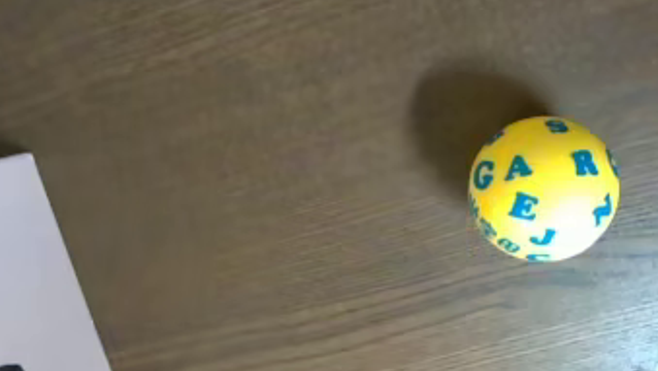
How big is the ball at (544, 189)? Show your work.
Real size: about 6.2 cm
Edge pixels: (470, 189), (618, 189)
Apparent size = 618 - 470 = 148 px
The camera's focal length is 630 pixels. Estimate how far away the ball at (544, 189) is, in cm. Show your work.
Depth = focal length * real size / apparent size = 630 * 6.2 / 148 = 26.4 cm
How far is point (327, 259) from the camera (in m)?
0.338
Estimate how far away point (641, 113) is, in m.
0.315
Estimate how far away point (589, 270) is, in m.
0.329
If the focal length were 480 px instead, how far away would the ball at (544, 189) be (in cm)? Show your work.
Depth = focal length * real size / apparent size = 480 * 6.2 / 148 = 20.1 cm
